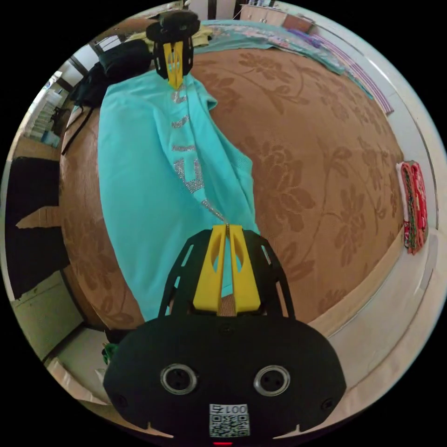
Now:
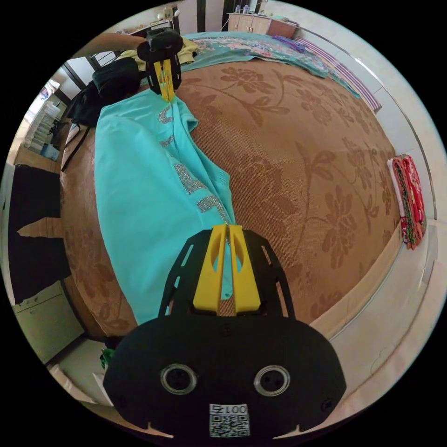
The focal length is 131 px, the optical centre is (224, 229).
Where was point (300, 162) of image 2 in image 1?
[319, 156]
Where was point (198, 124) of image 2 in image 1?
[217, 105]
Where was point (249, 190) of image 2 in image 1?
[269, 179]
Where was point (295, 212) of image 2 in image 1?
[313, 206]
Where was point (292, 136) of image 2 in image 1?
[312, 129]
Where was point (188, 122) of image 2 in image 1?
[208, 102]
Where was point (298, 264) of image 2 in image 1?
[311, 259]
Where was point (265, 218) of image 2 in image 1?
[284, 210]
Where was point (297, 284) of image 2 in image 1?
[308, 279]
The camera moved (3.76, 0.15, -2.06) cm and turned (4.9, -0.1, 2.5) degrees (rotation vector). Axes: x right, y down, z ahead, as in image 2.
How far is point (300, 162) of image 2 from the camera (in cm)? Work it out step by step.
In image 1: (319, 156)
Lens distortion: too large to triangulate
Depth: about 30.4 cm
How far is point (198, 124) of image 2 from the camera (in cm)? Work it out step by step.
In image 1: (217, 105)
Lens distortion: too large to triangulate
Depth: about 28.3 cm
